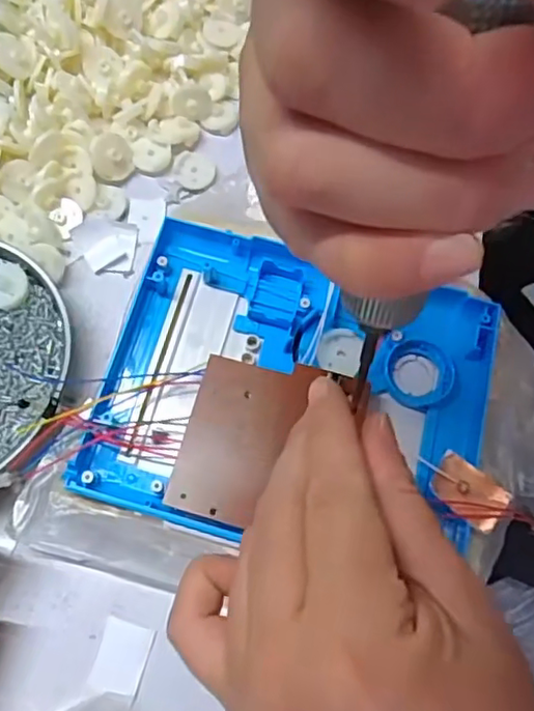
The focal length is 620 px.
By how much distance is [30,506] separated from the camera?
0.263m

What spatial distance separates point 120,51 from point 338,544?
31.8 cm

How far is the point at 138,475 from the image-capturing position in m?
0.268

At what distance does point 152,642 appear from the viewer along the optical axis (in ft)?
0.907

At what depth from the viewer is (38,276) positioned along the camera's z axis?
306 millimetres

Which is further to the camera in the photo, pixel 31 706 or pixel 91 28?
pixel 91 28

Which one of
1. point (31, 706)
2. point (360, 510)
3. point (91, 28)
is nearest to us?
point (360, 510)

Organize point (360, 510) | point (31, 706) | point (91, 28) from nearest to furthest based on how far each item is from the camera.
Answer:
1. point (360, 510)
2. point (31, 706)
3. point (91, 28)

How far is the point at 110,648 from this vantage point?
27.5 cm

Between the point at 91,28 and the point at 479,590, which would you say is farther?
the point at 91,28

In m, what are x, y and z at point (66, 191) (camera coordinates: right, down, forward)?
(-0.112, -0.092, 0.336)

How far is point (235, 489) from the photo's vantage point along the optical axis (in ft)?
0.847

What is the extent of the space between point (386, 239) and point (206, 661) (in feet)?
0.474

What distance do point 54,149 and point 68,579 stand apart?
0.722ft

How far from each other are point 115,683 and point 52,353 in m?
0.148

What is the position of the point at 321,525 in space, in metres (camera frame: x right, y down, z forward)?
(0.014, 0.045, 0.171)

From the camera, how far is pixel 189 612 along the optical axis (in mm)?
200

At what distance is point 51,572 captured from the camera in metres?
0.282

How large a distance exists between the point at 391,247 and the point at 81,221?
259 millimetres

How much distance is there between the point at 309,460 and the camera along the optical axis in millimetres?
186

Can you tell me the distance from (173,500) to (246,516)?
30 millimetres

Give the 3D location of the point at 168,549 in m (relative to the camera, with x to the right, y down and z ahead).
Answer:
(-0.041, 0.078, 0.258)
